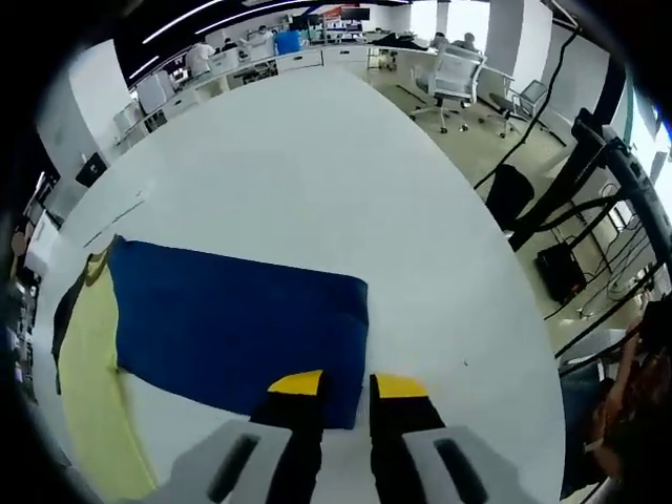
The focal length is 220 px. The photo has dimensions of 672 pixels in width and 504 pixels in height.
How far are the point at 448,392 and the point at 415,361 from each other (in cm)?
3.3

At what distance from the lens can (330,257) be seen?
168 millimetres

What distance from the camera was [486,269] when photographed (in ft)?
0.51

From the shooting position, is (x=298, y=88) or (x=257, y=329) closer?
(x=257, y=329)

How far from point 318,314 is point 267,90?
62.8 centimetres

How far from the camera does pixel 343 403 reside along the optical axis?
11.4cm

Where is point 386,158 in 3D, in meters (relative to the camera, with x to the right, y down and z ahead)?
(0.047, -0.128, 0.225)

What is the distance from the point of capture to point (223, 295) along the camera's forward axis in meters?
0.15

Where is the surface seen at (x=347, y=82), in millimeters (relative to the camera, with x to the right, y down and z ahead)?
(4, -468, 403)

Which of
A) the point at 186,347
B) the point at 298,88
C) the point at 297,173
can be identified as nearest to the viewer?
the point at 186,347

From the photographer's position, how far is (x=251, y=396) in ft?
0.39

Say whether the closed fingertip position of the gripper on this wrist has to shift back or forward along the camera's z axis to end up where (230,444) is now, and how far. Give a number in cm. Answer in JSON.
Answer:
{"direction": "back", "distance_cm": 8.3}

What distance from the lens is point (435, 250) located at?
0.544 feet

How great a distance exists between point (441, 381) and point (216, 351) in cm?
15.5

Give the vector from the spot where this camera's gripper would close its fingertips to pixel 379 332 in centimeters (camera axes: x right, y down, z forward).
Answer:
(1.1, -1.5, 1.2)

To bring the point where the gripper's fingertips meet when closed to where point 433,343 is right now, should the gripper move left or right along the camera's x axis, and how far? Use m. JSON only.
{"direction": "right", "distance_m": 0.047}

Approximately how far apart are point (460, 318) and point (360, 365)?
0.253 ft

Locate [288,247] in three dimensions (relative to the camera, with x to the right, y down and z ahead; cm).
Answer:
(-4.6, -1.9, 17.5)

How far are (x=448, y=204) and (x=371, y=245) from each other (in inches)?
3.62

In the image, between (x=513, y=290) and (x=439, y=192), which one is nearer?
(x=513, y=290)

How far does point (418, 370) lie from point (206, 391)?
149mm

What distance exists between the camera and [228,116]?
359mm

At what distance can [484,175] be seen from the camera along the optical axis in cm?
133.9

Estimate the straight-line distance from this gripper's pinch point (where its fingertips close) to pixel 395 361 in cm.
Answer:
2.1

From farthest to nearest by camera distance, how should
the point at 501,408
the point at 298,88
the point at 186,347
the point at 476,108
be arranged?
the point at 476,108 > the point at 298,88 > the point at 186,347 > the point at 501,408

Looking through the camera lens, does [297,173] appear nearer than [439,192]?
No

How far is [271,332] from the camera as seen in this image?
0.448 feet
